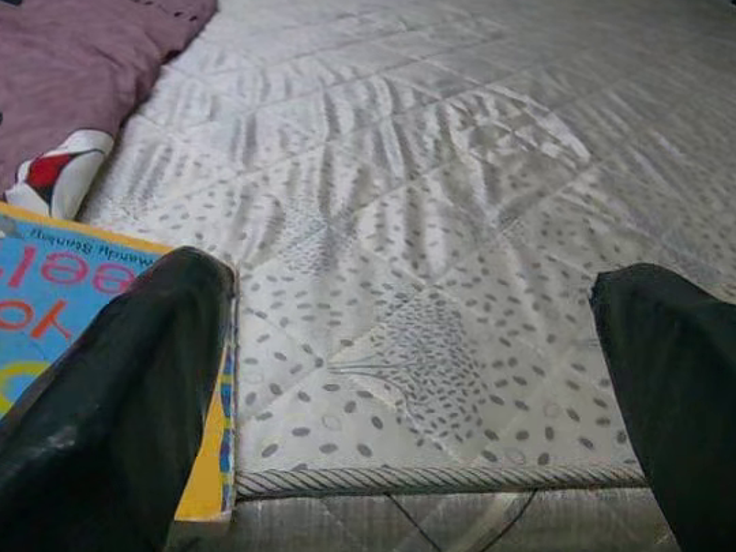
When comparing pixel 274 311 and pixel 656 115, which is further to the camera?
pixel 656 115

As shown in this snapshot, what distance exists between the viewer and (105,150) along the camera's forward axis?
1.443ft

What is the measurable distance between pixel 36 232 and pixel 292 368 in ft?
0.580

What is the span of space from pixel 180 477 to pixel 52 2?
78.9 cm

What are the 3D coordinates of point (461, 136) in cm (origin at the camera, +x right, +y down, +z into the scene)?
(10.1, -15.0, 59.5)

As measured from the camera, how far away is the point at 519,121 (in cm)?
64.7

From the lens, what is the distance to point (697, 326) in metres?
0.074

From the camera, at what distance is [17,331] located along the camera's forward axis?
0.284 meters

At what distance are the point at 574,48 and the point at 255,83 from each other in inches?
23.21

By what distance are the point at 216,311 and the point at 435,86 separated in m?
0.667

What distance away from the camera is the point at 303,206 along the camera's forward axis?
0.452m

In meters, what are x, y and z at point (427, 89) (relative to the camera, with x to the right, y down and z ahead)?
(0.074, -0.234, 0.687)

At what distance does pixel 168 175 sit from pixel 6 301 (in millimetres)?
195

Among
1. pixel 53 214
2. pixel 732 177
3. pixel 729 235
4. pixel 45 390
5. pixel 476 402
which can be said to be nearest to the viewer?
pixel 45 390

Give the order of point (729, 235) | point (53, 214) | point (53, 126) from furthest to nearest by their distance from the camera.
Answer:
point (729, 235)
point (53, 126)
point (53, 214)

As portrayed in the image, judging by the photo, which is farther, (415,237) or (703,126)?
(703,126)

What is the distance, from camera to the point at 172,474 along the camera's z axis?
0.245 ft

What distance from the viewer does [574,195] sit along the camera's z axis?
1.726 ft

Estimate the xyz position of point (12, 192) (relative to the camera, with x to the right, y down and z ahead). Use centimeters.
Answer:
(-23.4, -5.5, 36.4)

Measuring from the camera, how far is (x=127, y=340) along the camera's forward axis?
2.67 inches

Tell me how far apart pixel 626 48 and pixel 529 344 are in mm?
858

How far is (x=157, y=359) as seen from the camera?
0.068 metres

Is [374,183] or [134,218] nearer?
[134,218]
